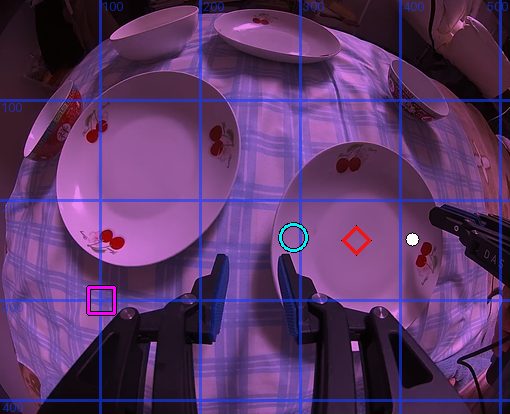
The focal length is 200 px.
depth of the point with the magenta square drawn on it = 14 centimeters.
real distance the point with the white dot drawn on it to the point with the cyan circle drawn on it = 14 centimeters.
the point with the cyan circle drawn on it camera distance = 15 centimeters.
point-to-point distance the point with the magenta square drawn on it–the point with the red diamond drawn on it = 25 centimeters.
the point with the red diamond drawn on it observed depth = 17 centimeters.
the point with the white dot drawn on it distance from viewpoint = 17 centimeters.
